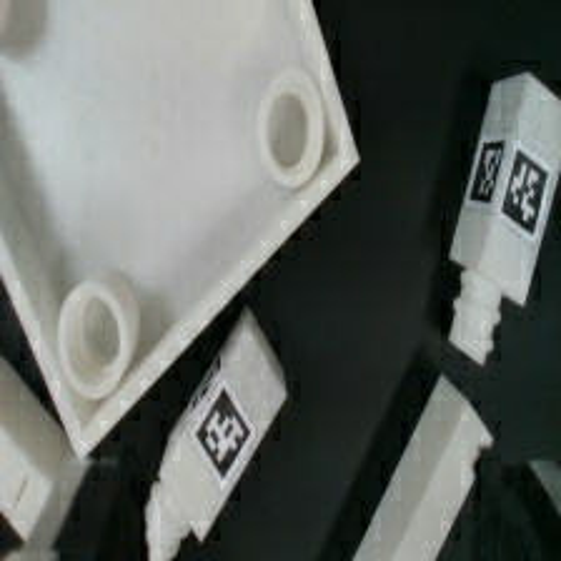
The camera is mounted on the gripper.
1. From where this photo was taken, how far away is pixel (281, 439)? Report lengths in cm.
about 23.7 centimetres
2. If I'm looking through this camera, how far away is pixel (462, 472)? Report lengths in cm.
about 21.8 centimetres
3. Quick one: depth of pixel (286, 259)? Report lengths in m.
about 0.228 metres
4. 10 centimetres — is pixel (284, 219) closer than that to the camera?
no
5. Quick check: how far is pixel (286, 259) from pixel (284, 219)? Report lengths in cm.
about 3.4 centimetres
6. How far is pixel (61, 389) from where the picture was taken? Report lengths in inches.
about 7.5 inches
